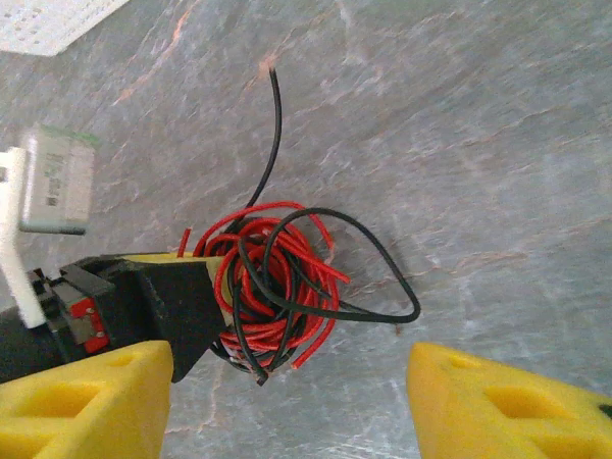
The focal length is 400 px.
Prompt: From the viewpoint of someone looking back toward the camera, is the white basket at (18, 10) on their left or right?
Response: Right.

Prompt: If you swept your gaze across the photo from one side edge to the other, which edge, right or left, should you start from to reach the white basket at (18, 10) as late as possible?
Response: Right.

